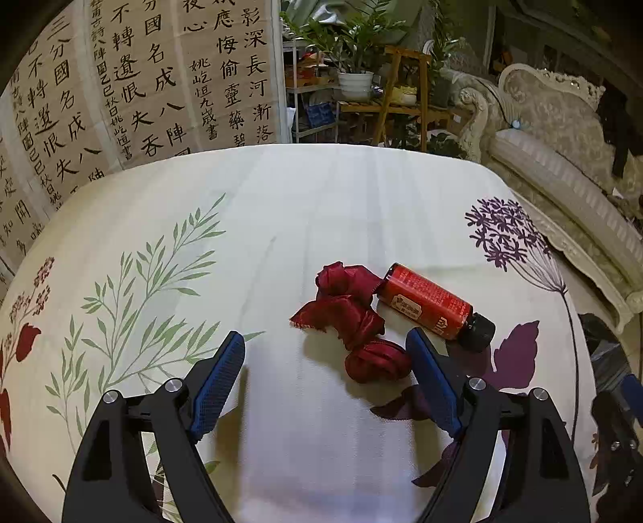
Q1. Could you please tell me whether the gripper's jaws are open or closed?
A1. The gripper's jaws are open, with a gap between them.

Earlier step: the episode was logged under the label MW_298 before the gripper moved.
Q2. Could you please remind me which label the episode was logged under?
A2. The episode was logged under the label MW_298.

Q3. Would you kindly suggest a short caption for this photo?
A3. Gripper above a botanical-print tablecloth

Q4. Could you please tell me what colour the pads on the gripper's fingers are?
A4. The pads on the gripper's fingers are blue.

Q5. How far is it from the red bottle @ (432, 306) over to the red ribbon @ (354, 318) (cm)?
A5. 4.3

